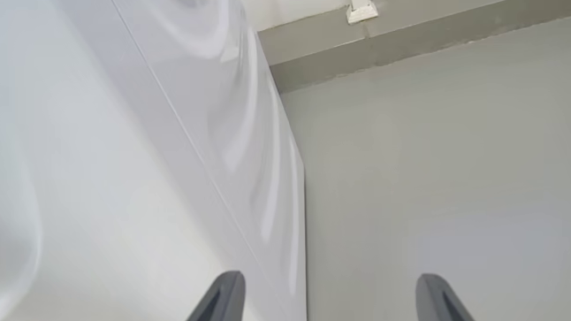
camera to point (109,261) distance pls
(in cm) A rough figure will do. 32
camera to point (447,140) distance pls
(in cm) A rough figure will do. 70
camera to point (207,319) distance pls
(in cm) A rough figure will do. 8
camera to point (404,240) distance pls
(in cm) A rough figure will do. 56
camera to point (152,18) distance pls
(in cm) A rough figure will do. 31
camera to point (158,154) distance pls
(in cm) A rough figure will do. 27
